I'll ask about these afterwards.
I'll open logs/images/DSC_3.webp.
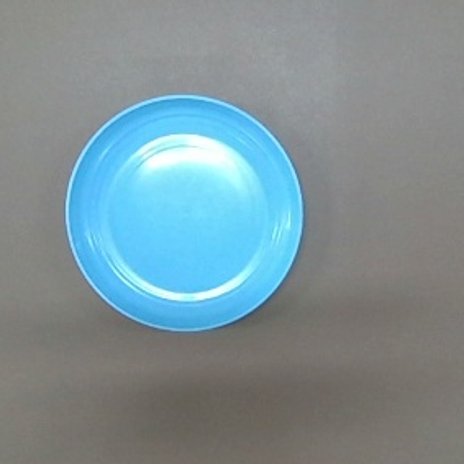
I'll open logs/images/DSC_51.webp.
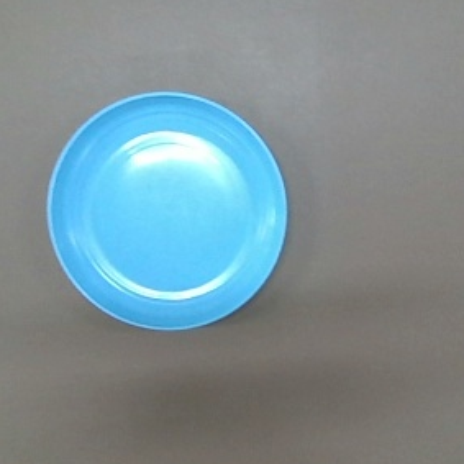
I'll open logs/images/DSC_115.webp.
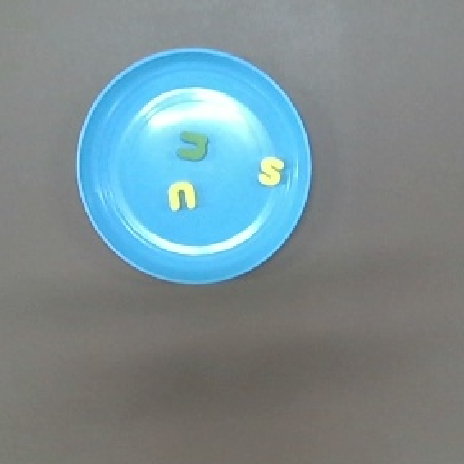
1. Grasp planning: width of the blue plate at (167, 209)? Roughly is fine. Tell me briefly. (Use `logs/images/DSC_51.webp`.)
Roughly 20cm.
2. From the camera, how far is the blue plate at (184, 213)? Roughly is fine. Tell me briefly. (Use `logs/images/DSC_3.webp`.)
The camera is 55cm from the blue plate at (184, 213).
